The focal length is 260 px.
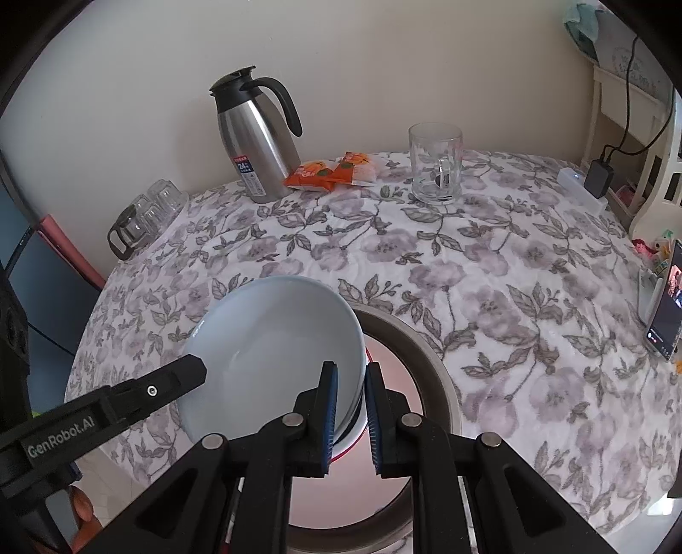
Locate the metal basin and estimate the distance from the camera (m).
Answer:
(431, 362), 0.199 m

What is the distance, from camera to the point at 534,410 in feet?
0.64

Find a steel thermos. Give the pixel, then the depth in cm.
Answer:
(256,141), 38.2 cm

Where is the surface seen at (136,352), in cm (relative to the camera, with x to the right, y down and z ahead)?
(-38.0, 9.4, 35.8)

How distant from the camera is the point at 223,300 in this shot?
0.16 m

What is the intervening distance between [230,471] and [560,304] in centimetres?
35.2

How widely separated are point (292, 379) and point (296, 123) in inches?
16.02

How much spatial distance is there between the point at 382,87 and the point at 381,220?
31.1cm

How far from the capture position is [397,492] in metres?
0.15

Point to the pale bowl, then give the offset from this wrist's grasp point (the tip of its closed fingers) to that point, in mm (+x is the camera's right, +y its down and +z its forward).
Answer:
(273,350), offset (-48, -4, 34)

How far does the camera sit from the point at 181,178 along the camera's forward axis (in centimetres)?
59.9

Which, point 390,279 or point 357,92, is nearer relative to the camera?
point 390,279

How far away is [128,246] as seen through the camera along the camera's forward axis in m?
0.53

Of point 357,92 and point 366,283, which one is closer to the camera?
point 366,283

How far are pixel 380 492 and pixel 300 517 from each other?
2.60 inches

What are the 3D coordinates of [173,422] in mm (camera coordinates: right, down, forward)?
(-237, 169, 274)

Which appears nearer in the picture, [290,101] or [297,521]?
[297,521]

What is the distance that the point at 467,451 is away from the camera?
6.6 cm

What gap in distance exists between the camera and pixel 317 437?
0.241ft

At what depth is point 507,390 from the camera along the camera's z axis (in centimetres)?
21.6
